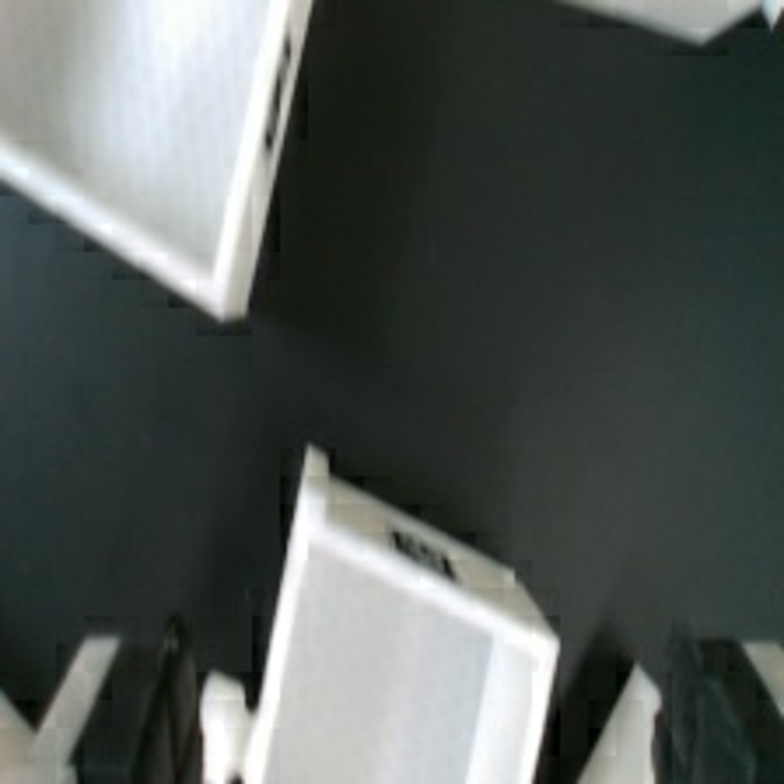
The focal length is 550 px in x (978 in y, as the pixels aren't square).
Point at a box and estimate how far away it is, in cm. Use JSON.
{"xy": [400, 652], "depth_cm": 20.7}
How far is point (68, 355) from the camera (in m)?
0.190
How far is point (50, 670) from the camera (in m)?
0.194
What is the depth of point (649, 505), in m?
0.221
